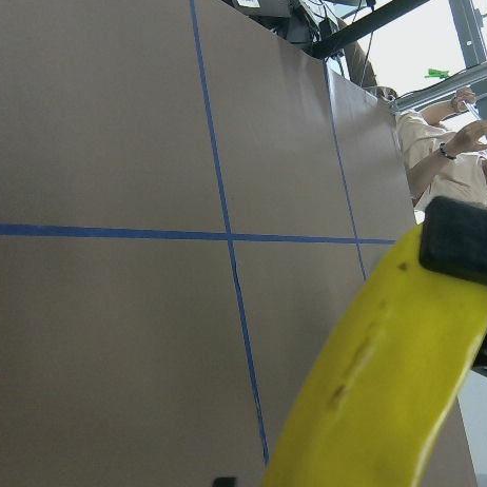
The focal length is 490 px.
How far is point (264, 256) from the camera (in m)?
0.72
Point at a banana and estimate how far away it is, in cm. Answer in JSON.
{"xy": [391, 366], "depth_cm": 13.1}
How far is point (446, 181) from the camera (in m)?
1.94
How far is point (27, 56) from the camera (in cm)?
48.3
